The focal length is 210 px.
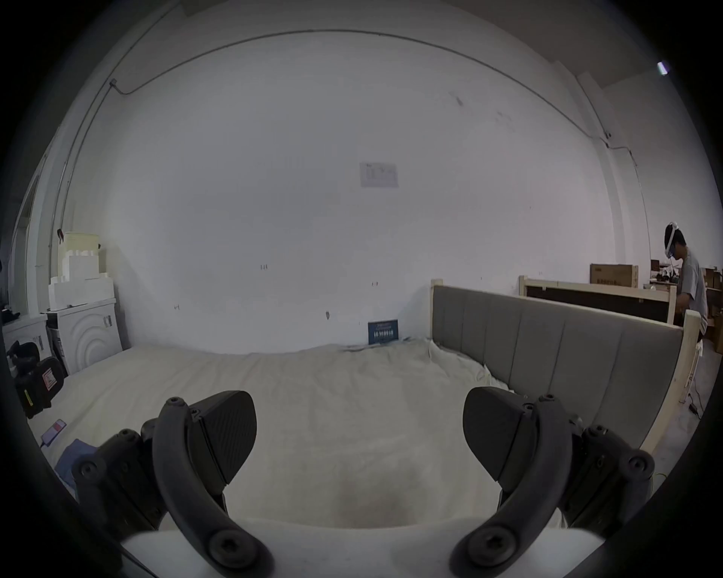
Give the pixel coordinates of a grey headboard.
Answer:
[548,344]

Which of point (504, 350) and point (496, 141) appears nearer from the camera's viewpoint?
point (504, 350)

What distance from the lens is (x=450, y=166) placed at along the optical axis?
3.946 feet

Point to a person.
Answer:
(688, 282)

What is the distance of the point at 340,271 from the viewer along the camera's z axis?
3.796 feet

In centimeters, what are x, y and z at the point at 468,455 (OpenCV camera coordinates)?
(23.2, 36.4, 33.6)

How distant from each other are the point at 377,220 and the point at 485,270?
813 millimetres

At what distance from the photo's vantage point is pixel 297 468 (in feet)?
1.13

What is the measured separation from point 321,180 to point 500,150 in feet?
4.80

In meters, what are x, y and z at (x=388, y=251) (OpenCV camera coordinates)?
(0.146, -0.215, 1.189)

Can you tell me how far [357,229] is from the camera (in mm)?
1151

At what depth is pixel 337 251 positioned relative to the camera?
1146mm

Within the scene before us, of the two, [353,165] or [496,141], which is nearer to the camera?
[353,165]

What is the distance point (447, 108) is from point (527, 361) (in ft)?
5.68

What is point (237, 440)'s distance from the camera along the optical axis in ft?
0.22

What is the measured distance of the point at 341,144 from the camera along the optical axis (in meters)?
1.08

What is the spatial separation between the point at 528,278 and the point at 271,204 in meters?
1.82

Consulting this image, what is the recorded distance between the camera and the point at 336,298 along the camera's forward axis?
1.17 metres

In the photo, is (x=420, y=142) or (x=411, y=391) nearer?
(x=411, y=391)
